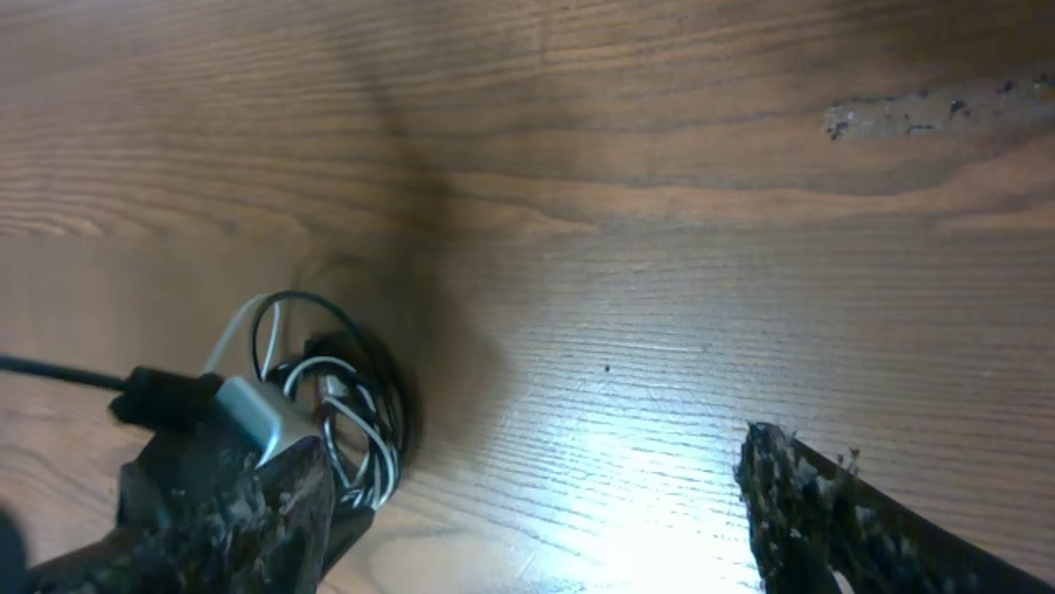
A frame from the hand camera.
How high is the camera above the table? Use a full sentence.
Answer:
The lens's height over the table is 26.0 centimetres.
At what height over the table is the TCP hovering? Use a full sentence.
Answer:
To bring its tips level with the table, the hand must descend 17.9 centimetres.
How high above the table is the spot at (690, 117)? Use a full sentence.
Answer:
Relative to the table, the height of the spot at (690, 117) is 0.0 centimetres.
